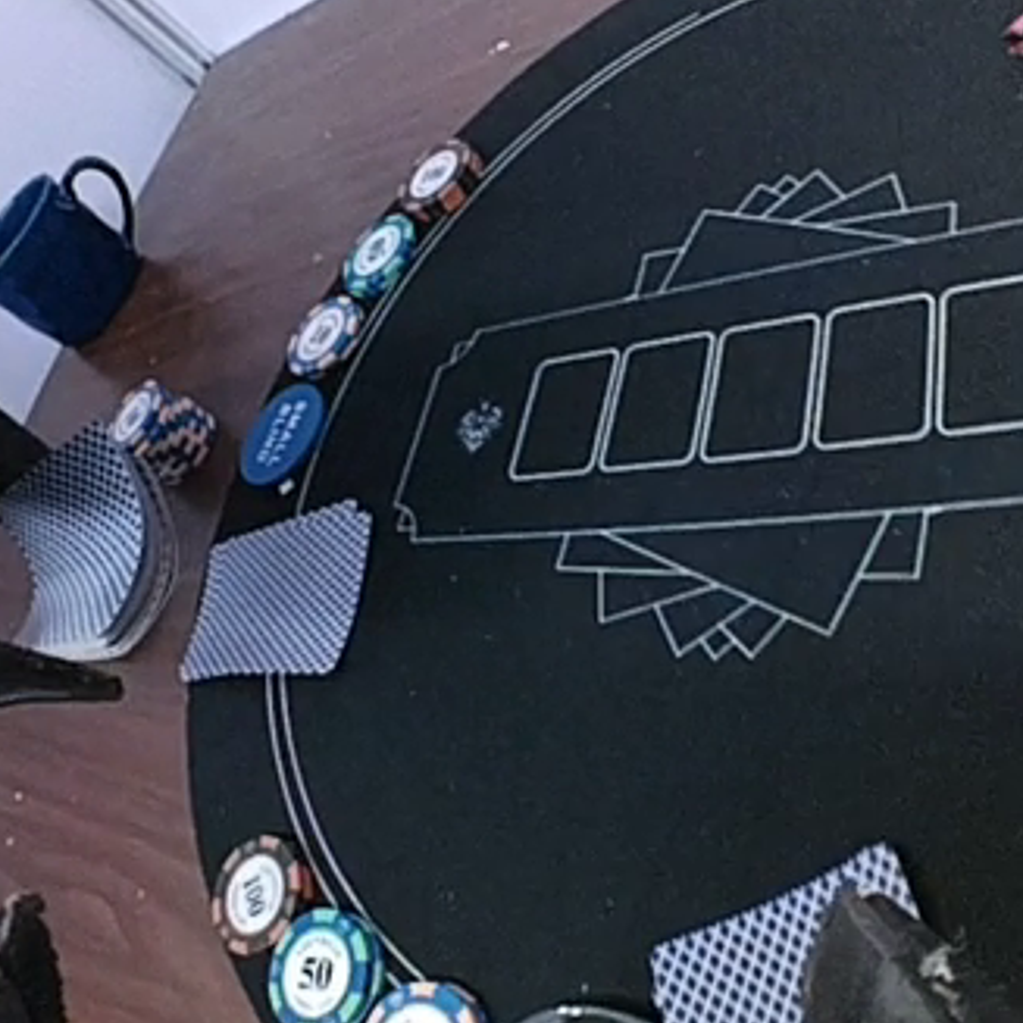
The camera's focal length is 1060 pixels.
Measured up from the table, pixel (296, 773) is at 0.0 cm.
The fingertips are 15.1 cm off the table.
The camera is 23.4 cm above the table.
